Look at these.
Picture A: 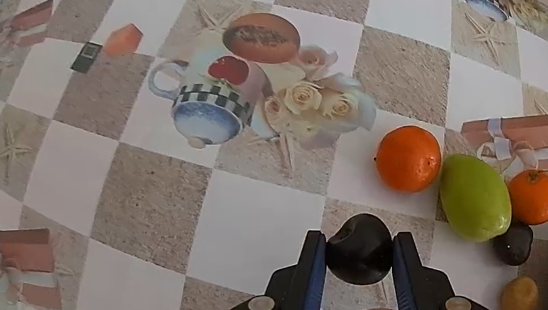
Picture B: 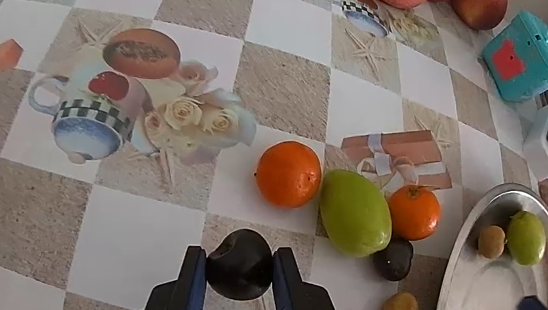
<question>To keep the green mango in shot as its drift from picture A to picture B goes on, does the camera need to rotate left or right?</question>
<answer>Left</answer>
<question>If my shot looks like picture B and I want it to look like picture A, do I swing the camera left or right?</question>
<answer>Left</answer>
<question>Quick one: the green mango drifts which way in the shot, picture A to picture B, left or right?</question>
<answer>Left</answer>
